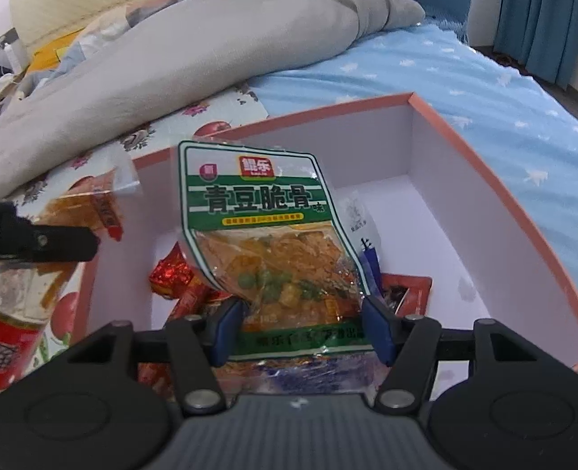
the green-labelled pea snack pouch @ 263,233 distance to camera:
17 centimetres.
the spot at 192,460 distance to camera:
4 centimetres.
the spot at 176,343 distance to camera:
8 centimetres.
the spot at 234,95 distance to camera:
59 centimetres.
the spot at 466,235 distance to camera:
29 centimetres.
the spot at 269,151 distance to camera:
19 centimetres.
